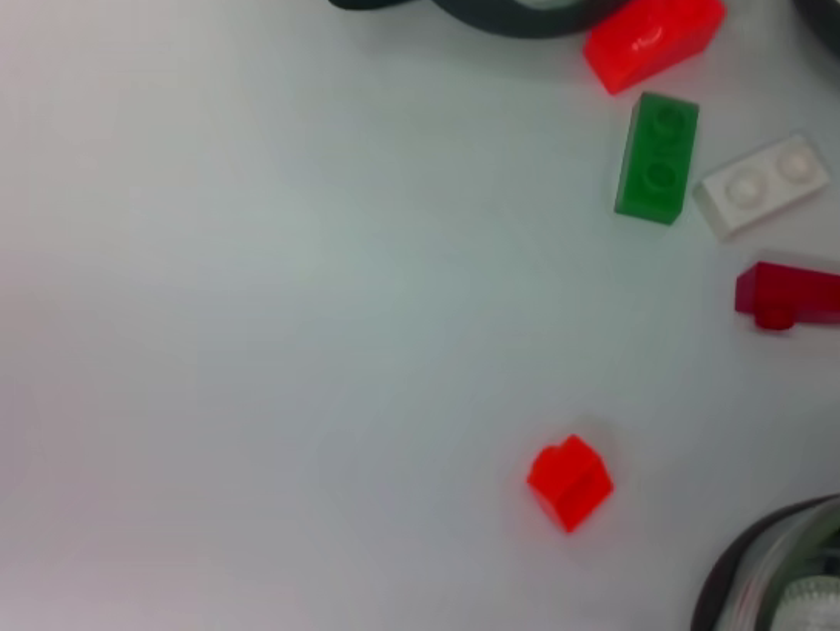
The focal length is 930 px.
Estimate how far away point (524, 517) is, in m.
0.224
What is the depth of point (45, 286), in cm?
22.7
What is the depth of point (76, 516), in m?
0.212
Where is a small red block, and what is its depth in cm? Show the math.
Position in the image: (569, 480)
Edge pixels: (540, 452), (597, 508)
Span in the image = √((597 - 540)² + (508 - 452)²) = 80 px
True span ≈ 1.9 cm
Depth = focal length × true span / span in the image = 930 × 1.9 / 80 = 22.1 cm
